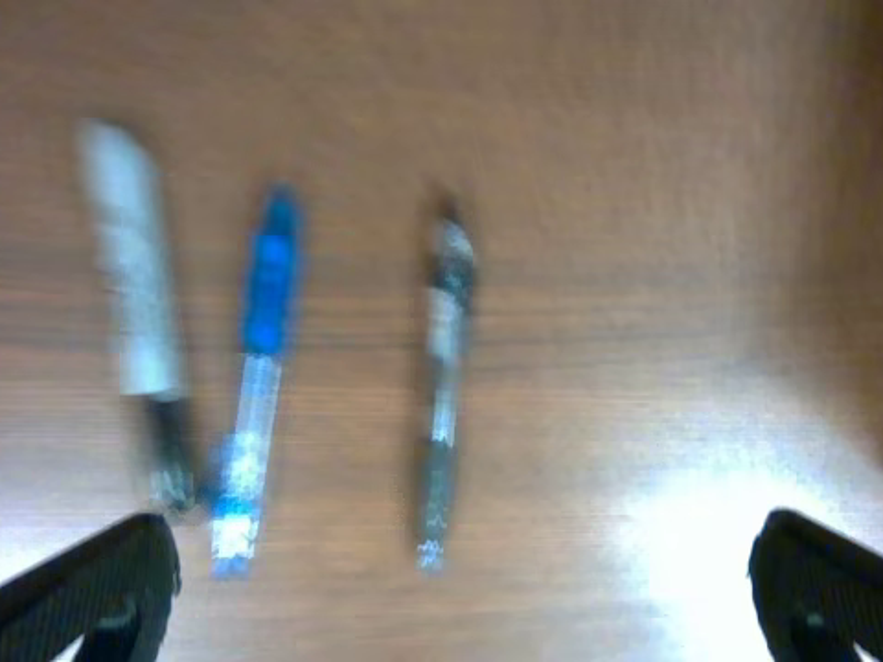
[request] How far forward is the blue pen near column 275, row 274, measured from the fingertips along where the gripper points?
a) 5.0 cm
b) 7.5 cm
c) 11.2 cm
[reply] c
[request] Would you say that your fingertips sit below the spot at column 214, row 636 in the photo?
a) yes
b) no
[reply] b
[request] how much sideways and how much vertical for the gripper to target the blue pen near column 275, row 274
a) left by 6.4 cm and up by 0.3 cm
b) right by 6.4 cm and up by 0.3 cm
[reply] a
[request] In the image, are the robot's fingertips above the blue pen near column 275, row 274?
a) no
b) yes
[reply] a
